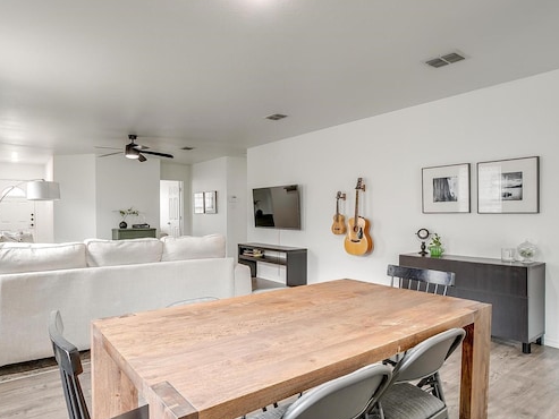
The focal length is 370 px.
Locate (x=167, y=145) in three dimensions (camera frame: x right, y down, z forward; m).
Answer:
(-2.09, -1.19, 6.64)

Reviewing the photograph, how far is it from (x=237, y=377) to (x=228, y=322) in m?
0.49

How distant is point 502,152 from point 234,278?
2.88 meters

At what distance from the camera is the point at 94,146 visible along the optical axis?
666cm

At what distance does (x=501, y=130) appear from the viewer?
375 centimetres

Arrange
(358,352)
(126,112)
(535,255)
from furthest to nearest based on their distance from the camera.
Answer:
(126,112) → (535,255) → (358,352)

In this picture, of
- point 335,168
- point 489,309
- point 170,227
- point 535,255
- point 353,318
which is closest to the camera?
point 353,318

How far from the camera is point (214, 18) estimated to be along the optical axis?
2.34m

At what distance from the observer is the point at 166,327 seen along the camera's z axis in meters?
1.42

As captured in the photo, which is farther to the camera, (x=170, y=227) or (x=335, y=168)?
(x=170, y=227)

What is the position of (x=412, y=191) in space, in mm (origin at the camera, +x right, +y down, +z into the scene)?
(1533, -204, 4453)

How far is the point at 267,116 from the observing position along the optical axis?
15.4 ft

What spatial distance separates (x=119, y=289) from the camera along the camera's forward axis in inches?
119

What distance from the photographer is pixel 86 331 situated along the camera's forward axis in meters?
2.87

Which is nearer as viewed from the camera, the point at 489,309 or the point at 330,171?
the point at 489,309

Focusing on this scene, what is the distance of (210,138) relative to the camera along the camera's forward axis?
239 inches

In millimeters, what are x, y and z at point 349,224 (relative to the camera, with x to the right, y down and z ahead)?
(924, 207, 5025)

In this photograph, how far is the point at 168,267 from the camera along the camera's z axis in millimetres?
3272

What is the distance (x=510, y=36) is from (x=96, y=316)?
149 inches

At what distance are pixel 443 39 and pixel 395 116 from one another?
1876 millimetres

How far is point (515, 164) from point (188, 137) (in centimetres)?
442

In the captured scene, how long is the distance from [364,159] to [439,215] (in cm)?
122

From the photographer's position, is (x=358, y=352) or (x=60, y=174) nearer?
(x=358, y=352)
